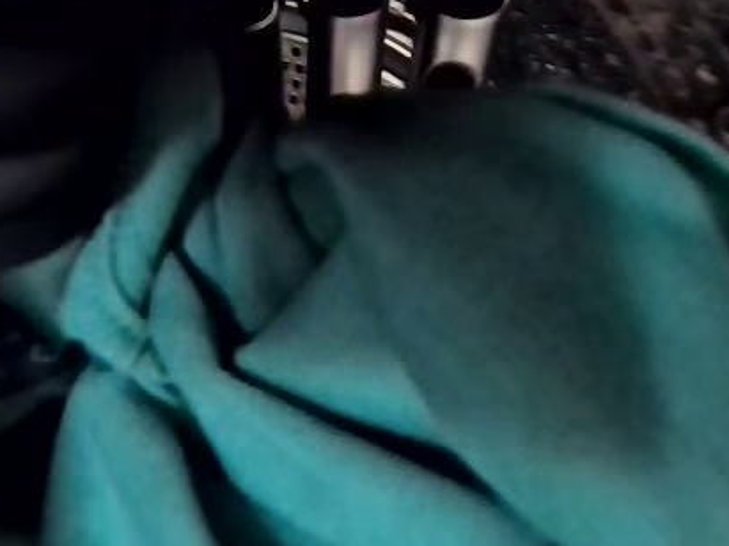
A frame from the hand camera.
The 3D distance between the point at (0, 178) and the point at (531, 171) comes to 6.0 cm.
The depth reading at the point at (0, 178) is 5.8 cm.
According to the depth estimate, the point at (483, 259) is 6.3 cm from the camera.
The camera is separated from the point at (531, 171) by 6.7 cm.
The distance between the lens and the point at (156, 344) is 6.7 cm.
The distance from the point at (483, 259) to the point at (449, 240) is 0.4 cm.
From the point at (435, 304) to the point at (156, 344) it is 3.4 cm.
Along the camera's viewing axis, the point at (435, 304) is 6.3 cm out.
